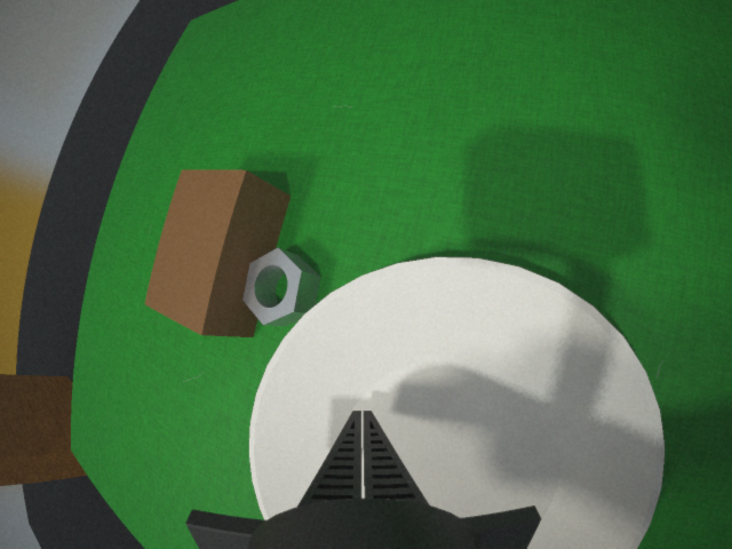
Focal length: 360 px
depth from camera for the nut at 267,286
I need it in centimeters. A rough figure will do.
18 cm
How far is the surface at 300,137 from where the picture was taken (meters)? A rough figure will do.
0.20 m
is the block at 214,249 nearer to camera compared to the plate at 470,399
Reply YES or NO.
NO
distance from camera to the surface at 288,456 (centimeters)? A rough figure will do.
15 cm
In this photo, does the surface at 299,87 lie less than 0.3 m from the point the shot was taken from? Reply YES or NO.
YES
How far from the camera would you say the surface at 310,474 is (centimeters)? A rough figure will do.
15 cm
